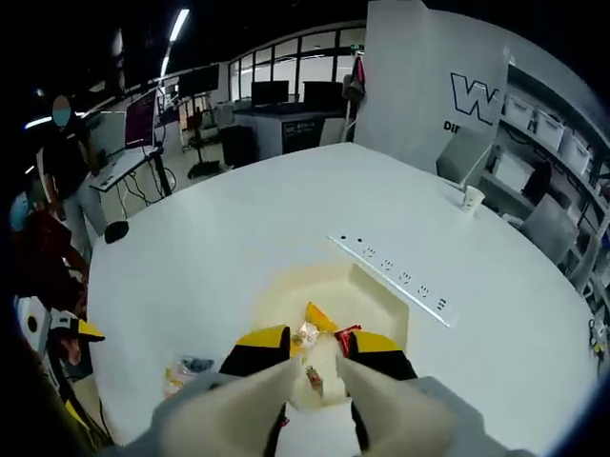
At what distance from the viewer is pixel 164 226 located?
1.278 ft

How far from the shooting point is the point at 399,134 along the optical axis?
202.5 centimetres

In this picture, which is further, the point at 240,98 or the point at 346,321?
the point at 240,98

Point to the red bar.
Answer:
[345, 335]

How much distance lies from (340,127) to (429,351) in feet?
8.286

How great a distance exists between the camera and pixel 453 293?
0.299m

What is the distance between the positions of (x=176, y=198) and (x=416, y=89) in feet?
8.109

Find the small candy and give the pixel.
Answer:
[314,379]

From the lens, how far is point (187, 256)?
0.329m

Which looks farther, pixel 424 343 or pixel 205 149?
pixel 205 149

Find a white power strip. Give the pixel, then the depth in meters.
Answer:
(391, 277), 0.326 meters

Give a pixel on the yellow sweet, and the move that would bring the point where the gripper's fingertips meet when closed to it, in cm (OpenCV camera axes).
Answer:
[313,324], offset (-1.6, 5.4, 11.2)

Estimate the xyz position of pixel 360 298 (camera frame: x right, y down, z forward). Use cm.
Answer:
(6.7, 9.1, 28.8)

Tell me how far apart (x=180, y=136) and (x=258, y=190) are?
404.7 centimetres

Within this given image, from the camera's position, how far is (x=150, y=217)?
1.346ft

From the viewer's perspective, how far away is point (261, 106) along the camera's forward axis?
219.5cm

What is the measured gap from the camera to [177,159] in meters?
2.751

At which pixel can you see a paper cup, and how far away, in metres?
(470, 198), 0.490 metres

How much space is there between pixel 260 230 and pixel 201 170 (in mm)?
2483

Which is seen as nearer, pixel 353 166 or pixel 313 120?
pixel 353 166

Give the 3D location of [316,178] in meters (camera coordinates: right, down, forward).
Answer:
(0.001, -0.181, 0.587)

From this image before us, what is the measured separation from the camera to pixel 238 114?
7.117 feet
